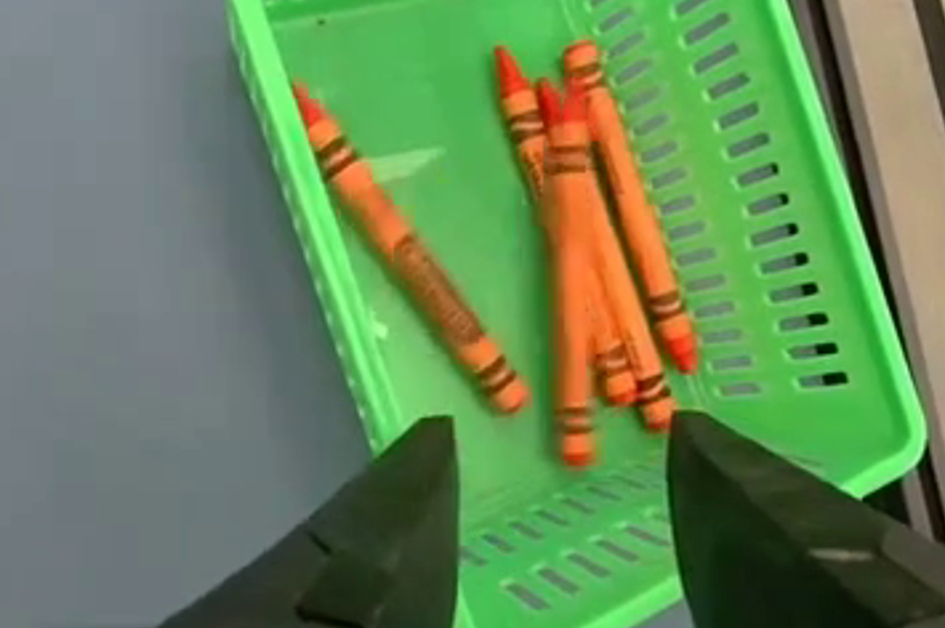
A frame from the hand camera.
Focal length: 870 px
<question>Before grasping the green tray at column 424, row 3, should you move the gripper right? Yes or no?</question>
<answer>no</answer>
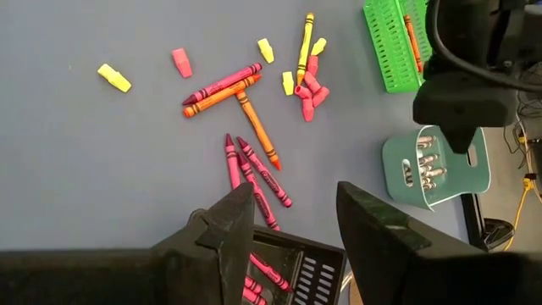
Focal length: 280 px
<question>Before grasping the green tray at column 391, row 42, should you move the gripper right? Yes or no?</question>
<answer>yes</answer>
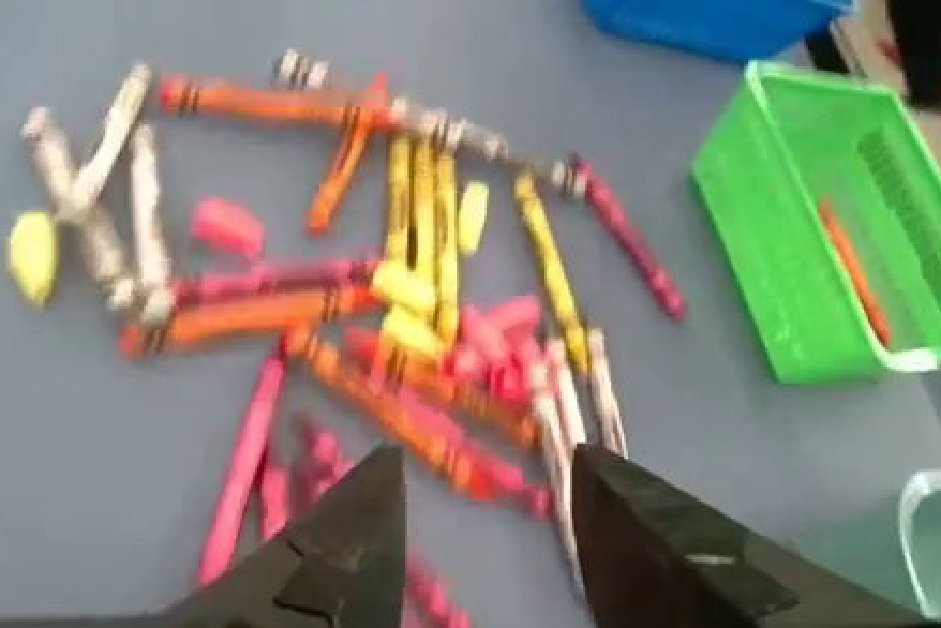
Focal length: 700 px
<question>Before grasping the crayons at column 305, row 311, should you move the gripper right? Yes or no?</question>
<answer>no</answer>
